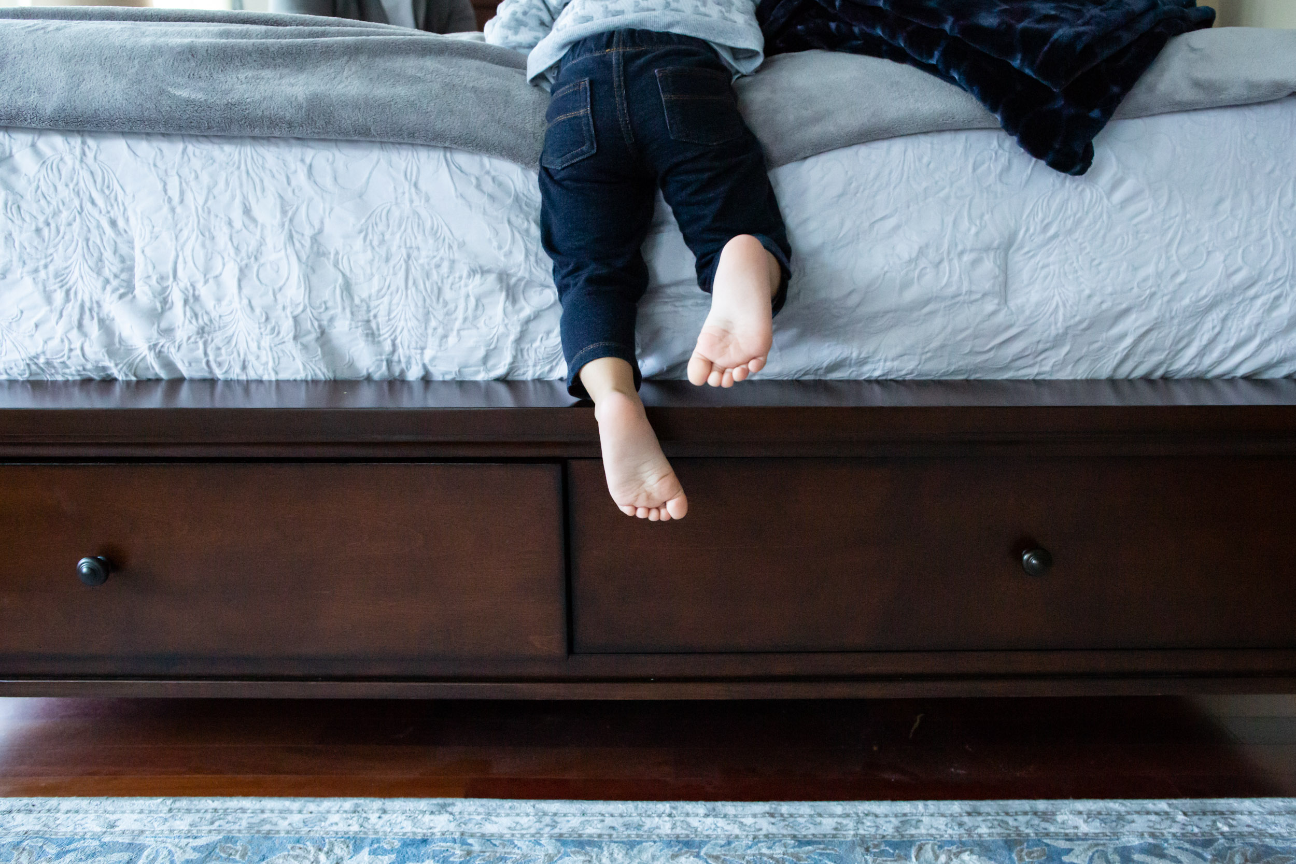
What is the distance between the camera and the denim back pocket at column 568, row 126?
81.7 cm.

Distance between the denim back pocket at column 568, row 126 and the dark blue jeans at column 623, row 167 please
5.9 cm.

How far is the surface at column 740, row 359 to the surface at column 648, row 647?
27.4 cm.

What distance is the surface at column 648, row 647 from the camera at?
83.8 cm.

Check whether the distance from the camera to the dark blue jeans exceeds 40 cm. True or false?
True.

How far into the scene is the surface at column 740, row 359, counting from the camera?
75.1 cm.

How far is the surface at column 1002, row 680 from where the picture was taken?
84.5 cm.

